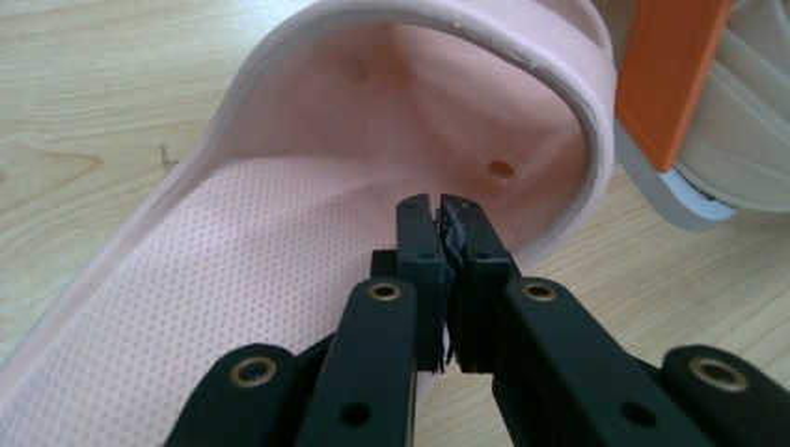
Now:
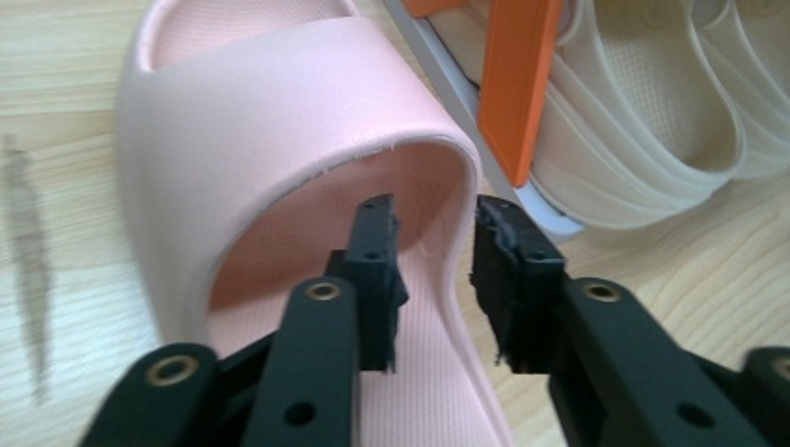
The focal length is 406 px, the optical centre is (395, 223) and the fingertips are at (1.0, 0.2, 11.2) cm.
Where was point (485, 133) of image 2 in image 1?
[623, 116]
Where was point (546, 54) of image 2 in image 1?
[723, 20]
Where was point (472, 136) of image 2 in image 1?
[609, 116]
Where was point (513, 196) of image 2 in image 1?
[657, 181]
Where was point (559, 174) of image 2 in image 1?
[716, 155]
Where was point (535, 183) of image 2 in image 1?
[680, 167]
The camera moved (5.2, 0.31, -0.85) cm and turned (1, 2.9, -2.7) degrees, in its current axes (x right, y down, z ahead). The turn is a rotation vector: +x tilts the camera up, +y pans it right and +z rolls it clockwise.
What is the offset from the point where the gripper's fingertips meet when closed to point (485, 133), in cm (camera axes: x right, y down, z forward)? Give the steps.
Match in image 1: (623, 116)
Lens distortion: small
With the camera's turn undone = (623, 116) rotated by (-1, -2.9, 2.7) degrees = (600, 136)
Parallax in x = 600 - 485 = 115 px
Pixels from centre = 600 - 395 = 205 px
Depth = (focal length * move right - pixels from centre * move ahead) / parallax = (406 * 5.2 - 205 * (-0.85)) / 115 = (2111.2 - (-174.25)) / 115 = 2285.45 / 115 = 19.9 cm
Right of the camera = (x - centre x) * depth / focal length = (485 - 395) * 19.9 / 406 = 4.4 cm
Down from the camera = (y - centre y) * depth / focal length = (133 - 223) * 19.9 / 406 = -4.4 cm
Offset = (right, down, depth) - fingertips = (4.4, -4.4, 19.9) - (1.0, 0.2, 11.2) = (3.4, -4.6, 8.7) cm
Between the fingers? no
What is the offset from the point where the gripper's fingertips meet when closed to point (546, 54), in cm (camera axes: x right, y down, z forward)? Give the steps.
Match in image 1: (723, 20)
Lens distortion: small
With the camera's turn undone = (723, 20) rotated by (-1, -2.9, 2.7) degrees = (696, 51)
Parallax in x = 696 - 546 = 150 px
Pixels from centre = 696 - 395 = 301 px
Depth = (focal length * move right - pixels from centre * move ahead) / parallax = (406 * 5.2 - 301 * (-0.85)) / 150 = (2111.2 - (-255.85)) / 150 = 2367.05 / 150 = 15.8 cm
Right of the camera = (x - centre x) * depth / focal length = (546 - 395) * 15.8 / 406 = 5.9 cm
Down from the camera = (y - centre y) * depth / focal length = (54 - 223) * 15.8 / 406 = -6.6 cm
Offset = (right, down, depth) - fingertips = (5.9, -6.6, 15.8) - (1.0, 0.2, 11.2) = (4.9, -6.8, 4.6) cm
Between the fingers? no
